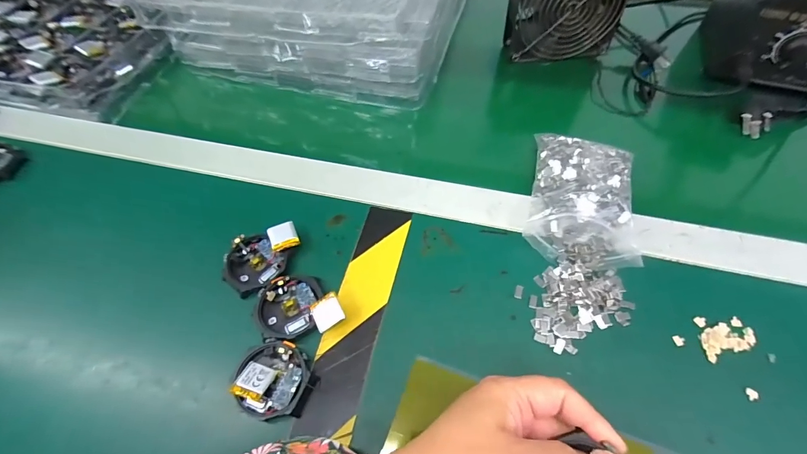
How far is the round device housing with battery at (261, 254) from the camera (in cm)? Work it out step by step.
Edges: (223, 279), (296, 231)
True span ≈ 7.1 cm
Apparent span = √((296 − 223)² + (279 − 231)²) = 87 px
Focal length ≈ 380 px
Distance = focal length × true span / apparent span = 380 × 7.1 / 87 = 31.0 cm
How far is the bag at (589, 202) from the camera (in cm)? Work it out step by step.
Edges: (587, 140), (587, 266)
True span ≈ 11.0 cm
Apparent span = 266 − 140 = 126 px
Distance = focal length × true span / apparent span = 380 × 11.0 / 126 = 33.2 cm
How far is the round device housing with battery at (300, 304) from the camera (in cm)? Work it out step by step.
Edges: (255, 313), (344, 314)
True span ≈ 6.7 cm
Apparent span = √((344 − 255)² + (314 − 313)²) = 89 px
Distance = focal length × true span / apparent span = 380 × 6.7 / 89 = 28.6 cm
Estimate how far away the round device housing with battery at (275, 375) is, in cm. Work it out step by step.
Edges: (290, 342), (250, 416)
True span ≈ 5.7 cm
Apparent span = √((290 − 250)² + (416 − 342)²) = 84 px
Distance = focal length × true span / apparent span = 380 × 5.7 / 84 = 25.8 cm
